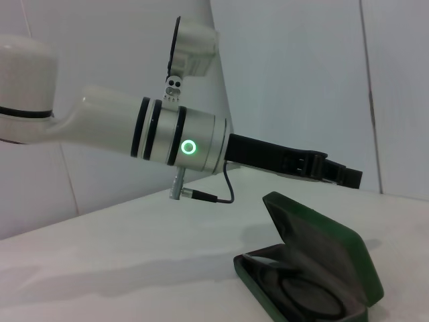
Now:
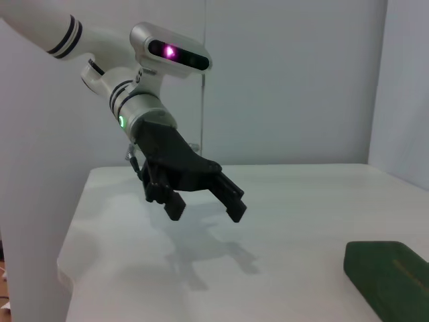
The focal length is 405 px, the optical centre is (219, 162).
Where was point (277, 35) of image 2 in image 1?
[121, 69]
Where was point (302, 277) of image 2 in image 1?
[196, 298]
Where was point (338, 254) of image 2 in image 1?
[227, 262]
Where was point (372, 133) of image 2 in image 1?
hidden
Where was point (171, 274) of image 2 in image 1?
out of view
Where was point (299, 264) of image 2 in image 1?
[191, 286]
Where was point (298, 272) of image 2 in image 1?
[192, 294]
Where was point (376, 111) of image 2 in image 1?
[235, 117]
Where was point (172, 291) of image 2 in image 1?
out of view
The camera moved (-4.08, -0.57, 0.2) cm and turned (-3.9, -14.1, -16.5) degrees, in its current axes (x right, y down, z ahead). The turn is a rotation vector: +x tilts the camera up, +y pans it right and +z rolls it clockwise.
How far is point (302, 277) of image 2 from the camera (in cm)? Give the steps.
In image 1: (196, 298)
Lens distortion: small
Corrected for the turn = (196, 298) rotated by (3.9, 14.1, 16.5) degrees = (261, 271)
Parallax in x = 261 - 302 = -41 px
Pixels from centre = 261 - 219 = 42 px
Depth = (focal length · move right - pixels from centre · move ahead) / parallax = (405 · (-4.08) - 42 · 0.2) / (-41) = (-1652.4 - 8.4) / (-41) = -1660.8 / (-41) = 40.5 cm
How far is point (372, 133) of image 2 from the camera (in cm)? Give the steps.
In image 1: hidden, so can't triangulate
Depth by eye ≈ 85.9 cm
